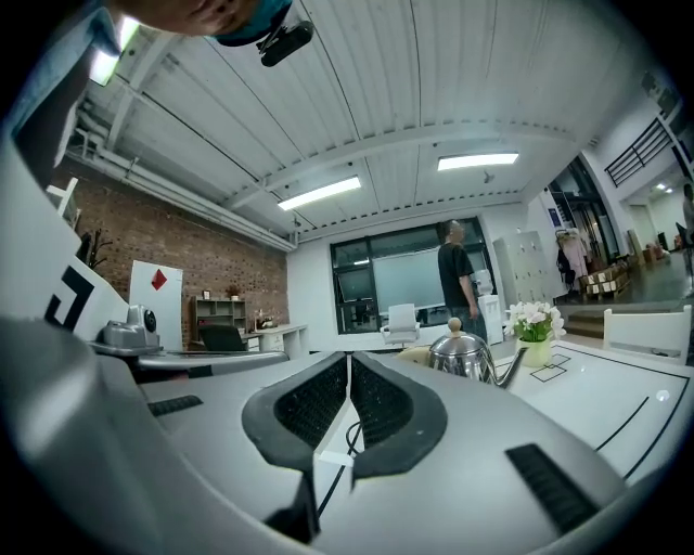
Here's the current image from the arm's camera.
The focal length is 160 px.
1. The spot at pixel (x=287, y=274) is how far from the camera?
156.0 inches
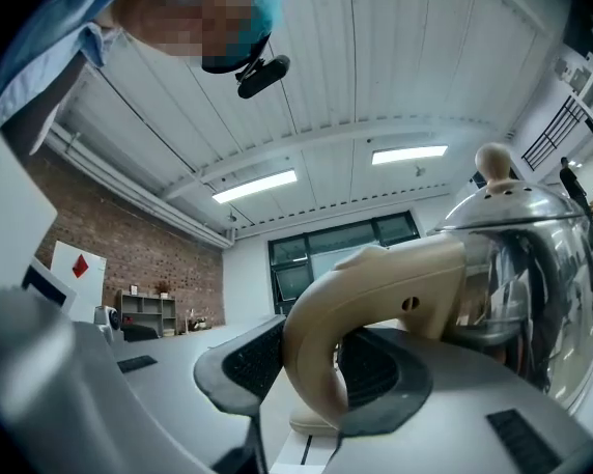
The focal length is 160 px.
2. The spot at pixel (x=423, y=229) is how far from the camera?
109.6 inches
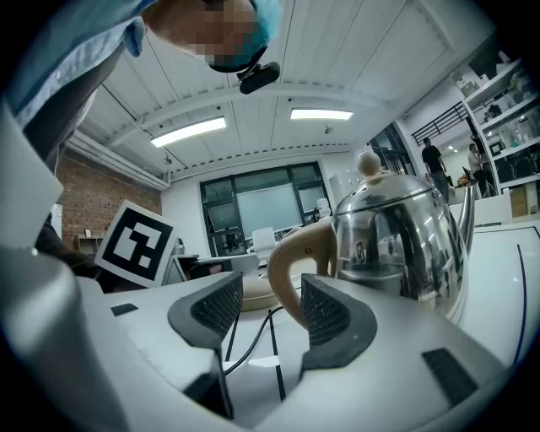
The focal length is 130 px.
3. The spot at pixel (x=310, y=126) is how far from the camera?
101.1 inches
